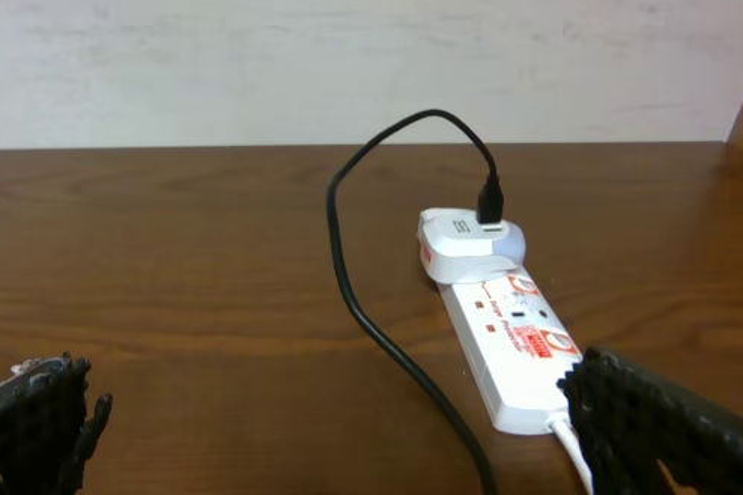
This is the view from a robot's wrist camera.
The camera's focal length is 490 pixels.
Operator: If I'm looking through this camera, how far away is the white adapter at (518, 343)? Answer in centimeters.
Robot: 29.2 cm
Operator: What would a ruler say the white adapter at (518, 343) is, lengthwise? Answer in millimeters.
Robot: 154 mm
